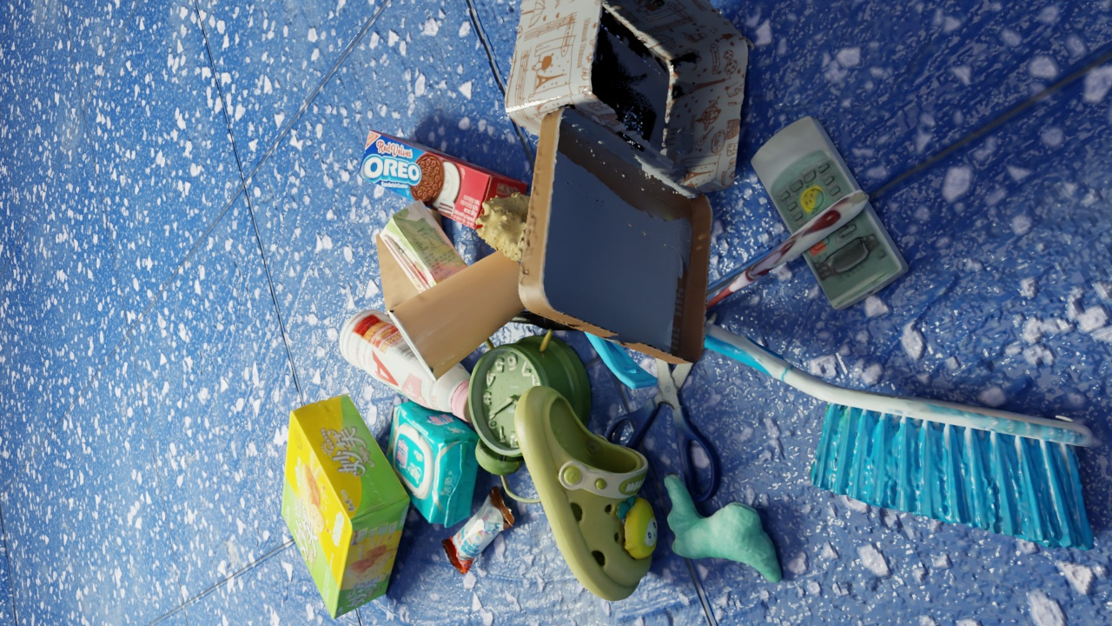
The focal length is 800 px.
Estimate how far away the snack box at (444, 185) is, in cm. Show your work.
Edges: (368, 134), (526, 191)
Actual size across the line of sight ≈ 17.3 cm
Apparent size = √((526 − 368)² + (191 − 134)²) = 168 px
Distance from the camera = focal length × actual size / apparent size = 800 × 17.3 / 168 = 82.4 cm
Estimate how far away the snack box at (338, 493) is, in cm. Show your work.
Edges: (297, 408), (385, 593)
Actual size across the line of sight ≈ 23.0 cm
Apparent size = √((385 − 297)² + (593 − 408)²) = 205 px
Distance from the camera = focal length × actual size / apparent size = 800 × 23.0 / 205 = 89.8 cm
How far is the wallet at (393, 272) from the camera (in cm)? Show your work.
Edges: (426, 208), (390, 308)
Actual size across the line of sight ≈ 11.8 cm
Apparent size = √((426 − 390)² + (308 − 208)²) = 106 px
Distance from the camera = focal length × actual size / apparent size = 800 × 11.8 / 106 = 89.1 cm
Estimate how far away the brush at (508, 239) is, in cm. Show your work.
Edges: (497, 196), (633, 389)
Actual size across the line of sight ≈ 20.1 cm
Apparent size = √((633 − 497)² + (389 − 196)²) = 236 px
Distance from the camera = focal length × actual size / apparent size = 800 × 20.1 / 236 = 68.1 cm
